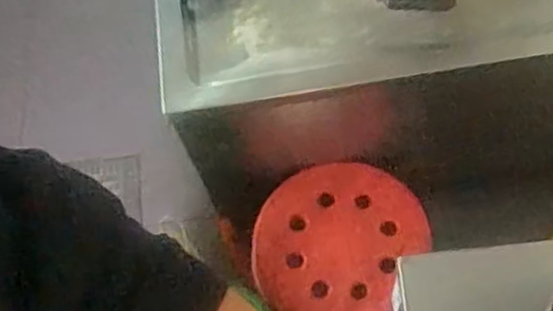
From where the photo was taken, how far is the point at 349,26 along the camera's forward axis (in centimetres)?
108.9

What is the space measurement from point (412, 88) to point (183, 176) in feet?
2.755

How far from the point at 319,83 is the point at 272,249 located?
0.327m

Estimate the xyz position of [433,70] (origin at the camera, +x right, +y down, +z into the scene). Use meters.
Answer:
(0.237, -0.129, 1.040)

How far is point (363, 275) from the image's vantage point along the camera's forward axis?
1189 millimetres

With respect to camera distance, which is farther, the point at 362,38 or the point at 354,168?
the point at 354,168

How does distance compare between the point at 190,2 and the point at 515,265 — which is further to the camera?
the point at 190,2

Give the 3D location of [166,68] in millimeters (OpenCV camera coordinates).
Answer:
(-163, -131, 1074)

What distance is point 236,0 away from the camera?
114.9 cm

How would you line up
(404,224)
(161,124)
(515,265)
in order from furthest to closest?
1. (161,124)
2. (404,224)
3. (515,265)

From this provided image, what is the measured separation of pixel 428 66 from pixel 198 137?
0.372m

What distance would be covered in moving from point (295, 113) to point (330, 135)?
112 mm

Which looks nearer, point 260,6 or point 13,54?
point 260,6

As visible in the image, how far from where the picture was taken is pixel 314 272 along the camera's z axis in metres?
1.198

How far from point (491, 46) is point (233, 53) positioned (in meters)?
0.399

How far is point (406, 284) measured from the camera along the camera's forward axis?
0.783 metres

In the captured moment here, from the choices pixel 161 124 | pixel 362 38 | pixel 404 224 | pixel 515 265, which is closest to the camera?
pixel 515 265

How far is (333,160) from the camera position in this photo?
123.6 centimetres

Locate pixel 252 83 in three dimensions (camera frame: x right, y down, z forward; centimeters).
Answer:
(-3.5, -10.8, 105.4)

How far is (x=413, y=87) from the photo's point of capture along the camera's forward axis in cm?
106.2

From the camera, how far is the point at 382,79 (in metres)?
1.038

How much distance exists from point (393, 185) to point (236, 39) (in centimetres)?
37.9

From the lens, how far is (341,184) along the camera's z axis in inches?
48.85
